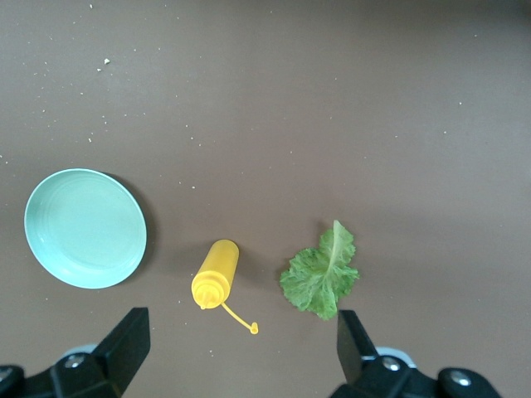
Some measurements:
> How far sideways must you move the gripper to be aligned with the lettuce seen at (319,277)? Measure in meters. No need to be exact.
0.10 meters to the right
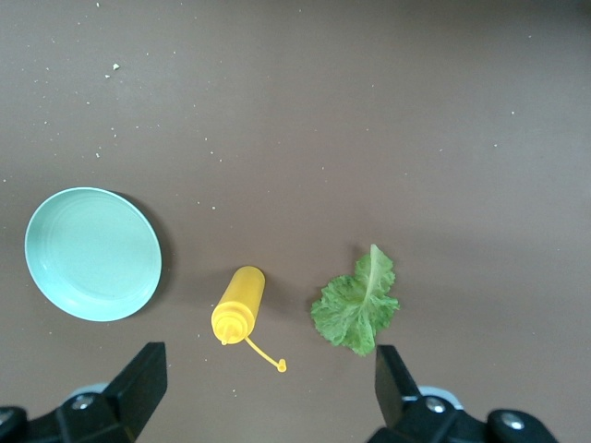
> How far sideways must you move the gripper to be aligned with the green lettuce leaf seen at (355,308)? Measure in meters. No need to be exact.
0.10 meters to the right
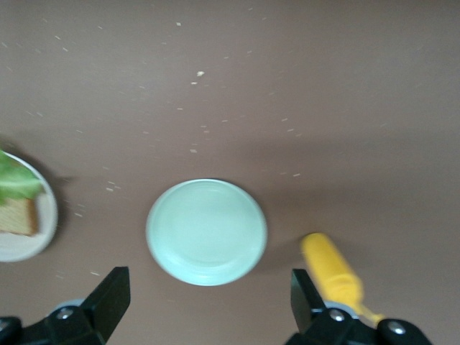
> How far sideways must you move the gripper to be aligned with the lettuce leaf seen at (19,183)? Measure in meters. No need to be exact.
0.33 meters to the left
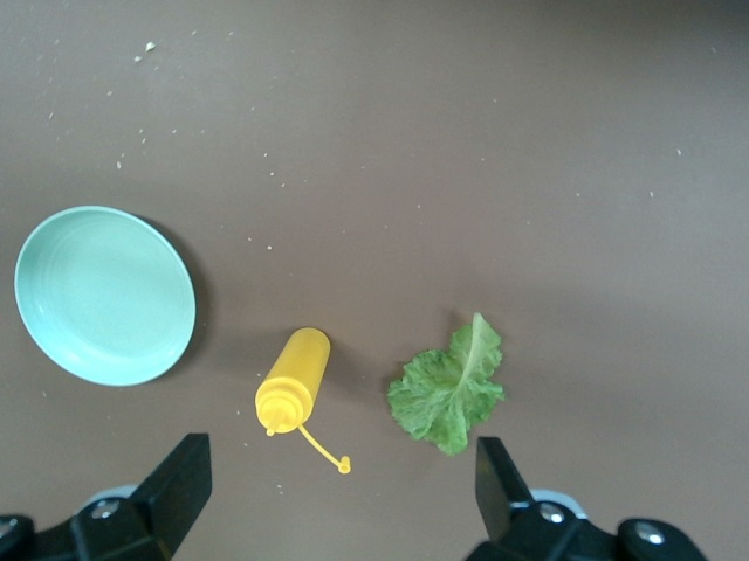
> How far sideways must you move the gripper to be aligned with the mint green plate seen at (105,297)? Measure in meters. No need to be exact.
0.29 meters to the left
